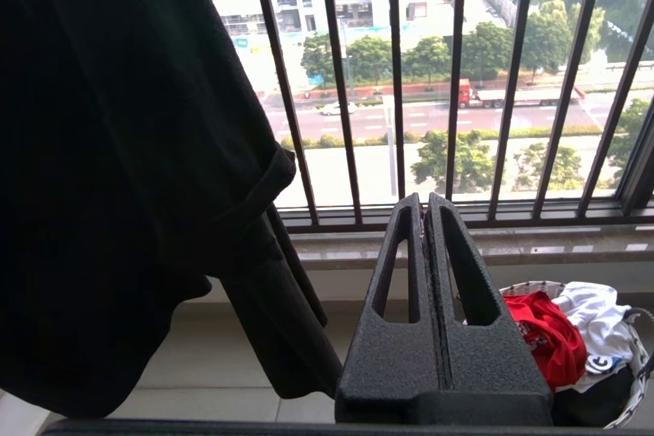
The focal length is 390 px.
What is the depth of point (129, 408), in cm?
111.6
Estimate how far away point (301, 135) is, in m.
0.971
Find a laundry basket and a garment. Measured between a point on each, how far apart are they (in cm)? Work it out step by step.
Laundry basket: pixel (639, 388), depth ≈ 73.4 cm
Garment: pixel (545, 338), depth ≈ 71.8 cm
Offset across the image ≈ 21.1 cm
Depth offset = 73.4 - 71.8 = 1.6 cm
Distance = √(offset across the image² + depth offset²) = √(21.1² + 1.6²) = 21.2 cm
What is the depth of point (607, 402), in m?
0.736
